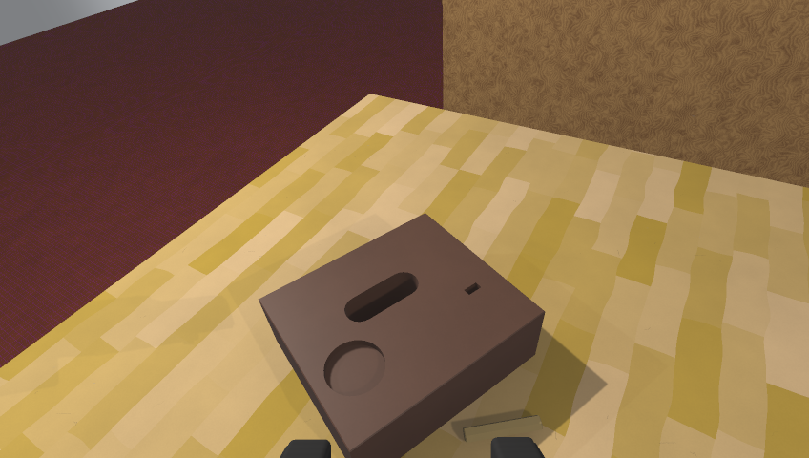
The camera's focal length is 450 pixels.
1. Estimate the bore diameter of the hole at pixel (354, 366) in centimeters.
3.2 centimetres.
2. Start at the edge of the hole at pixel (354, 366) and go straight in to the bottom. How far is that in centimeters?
0.4 centimetres.
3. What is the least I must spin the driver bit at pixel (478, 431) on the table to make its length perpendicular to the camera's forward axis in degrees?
8 degrees.
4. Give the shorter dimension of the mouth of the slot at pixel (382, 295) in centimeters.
1.9 centimetres.
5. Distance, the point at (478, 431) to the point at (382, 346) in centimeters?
6.7 centimetres.
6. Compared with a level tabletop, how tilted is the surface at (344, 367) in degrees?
0 degrees.
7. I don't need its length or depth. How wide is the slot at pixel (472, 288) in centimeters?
0.5 centimetres.
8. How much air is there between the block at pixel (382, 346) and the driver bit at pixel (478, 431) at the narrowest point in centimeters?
0.9 centimetres.
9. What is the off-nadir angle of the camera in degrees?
48 degrees.
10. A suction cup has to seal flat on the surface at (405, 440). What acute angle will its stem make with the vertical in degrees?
90 degrees.
